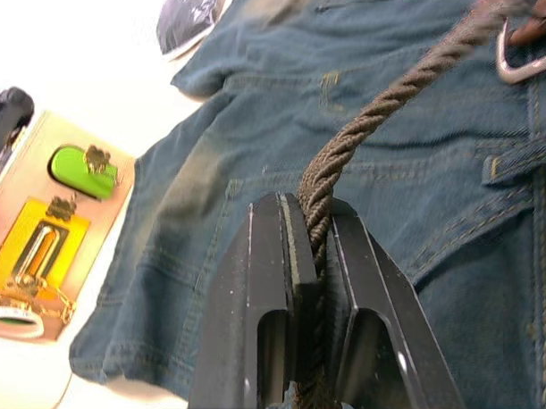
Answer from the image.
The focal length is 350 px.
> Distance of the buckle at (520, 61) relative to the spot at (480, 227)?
8.4cm.
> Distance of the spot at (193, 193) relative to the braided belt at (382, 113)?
26.4cm.
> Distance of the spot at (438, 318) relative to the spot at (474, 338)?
1.4cm.
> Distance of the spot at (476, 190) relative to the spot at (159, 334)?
23.5cm.
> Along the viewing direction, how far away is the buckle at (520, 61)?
16.3cm.
